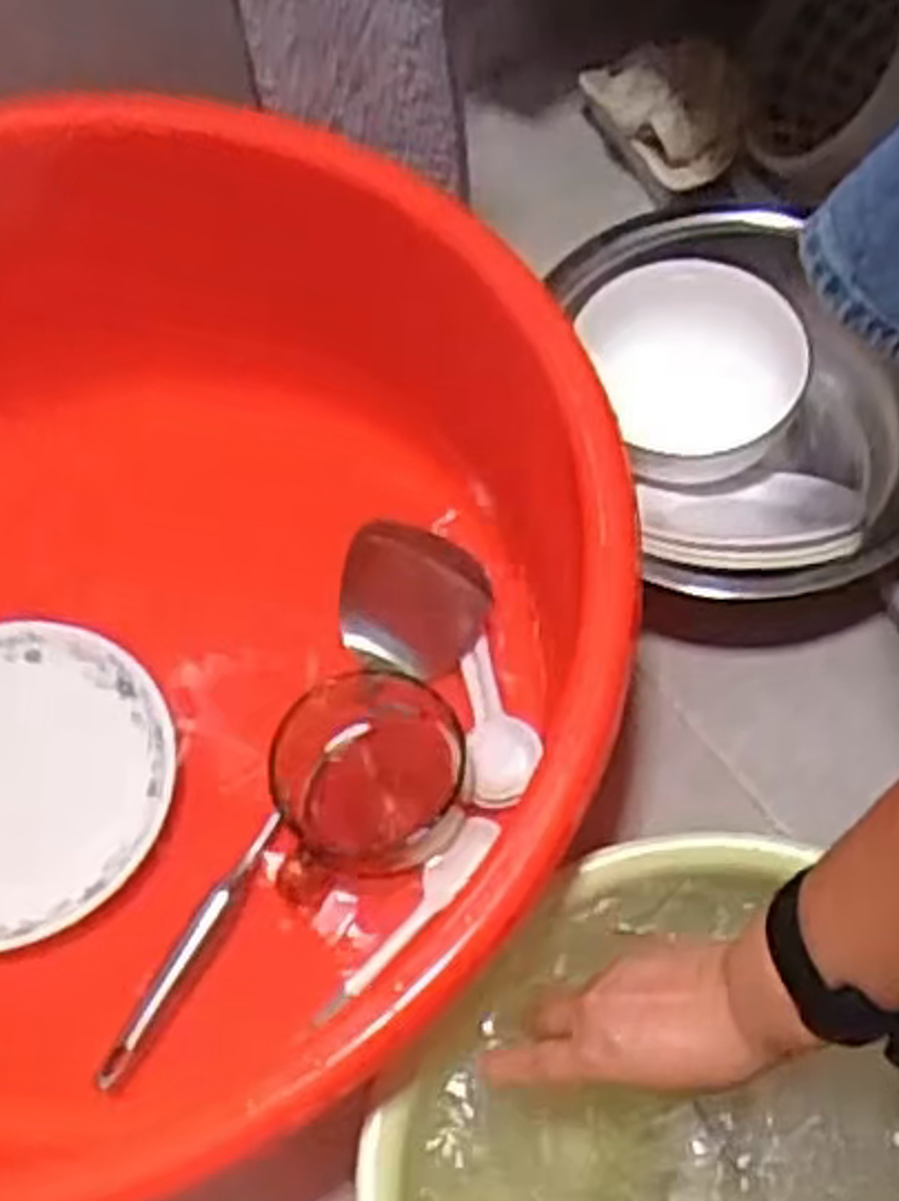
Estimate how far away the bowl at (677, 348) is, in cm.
95.5
